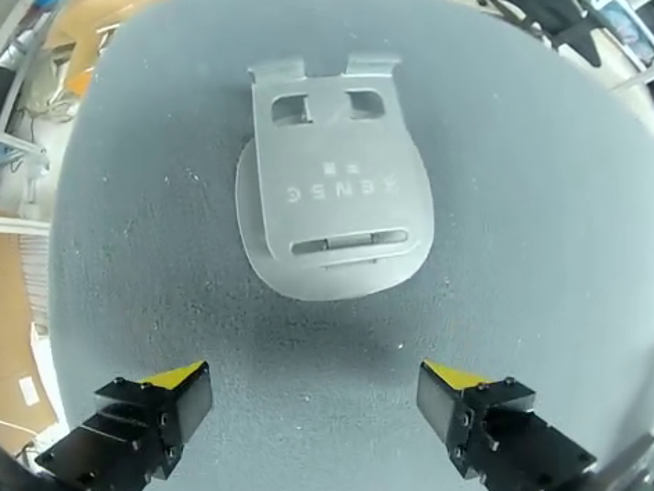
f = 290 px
1. Ranking pixel (413, 344) and pixel (312, 233) by distance from the camera, which comes out farther? Format: JSON
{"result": "pixel (413, 344)"}
2. What is the distance between the camera and pixel (326, 183) in m? Format: JSON
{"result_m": 0.104}
3. How far does pixel (69, 339) sit from the stand at (333, 196) in m? Format: JSON
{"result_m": 0.163}
4. Work out how far the stand at (333, 196) is from the camera's viewpoint. Answer in m. Format: JSON
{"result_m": 0.104}
5. Can you tell how far pixel (323, 88) is from the camera in m? Format: JSON
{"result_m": 0.106}
6. Please report the distance between the lens and pixel (69, 339). Answer in m. Format: JSON
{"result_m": 0.111}
